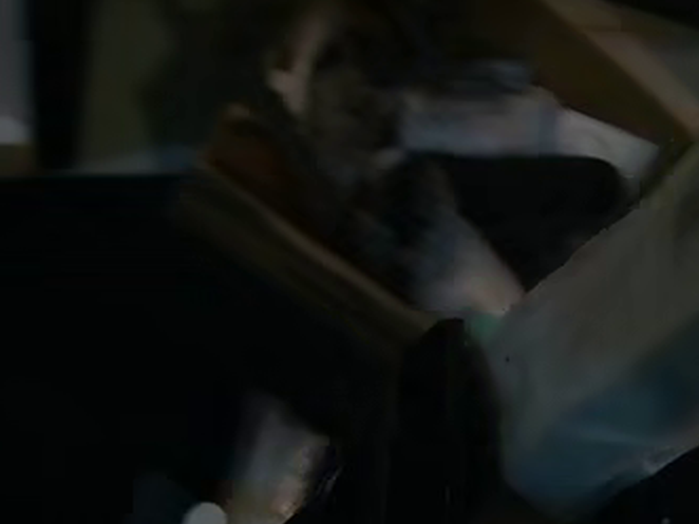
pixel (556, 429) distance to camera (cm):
7
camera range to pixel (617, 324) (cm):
6
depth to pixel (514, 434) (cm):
8
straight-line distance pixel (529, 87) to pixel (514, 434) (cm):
49
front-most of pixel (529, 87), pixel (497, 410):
pixel (497, 410)
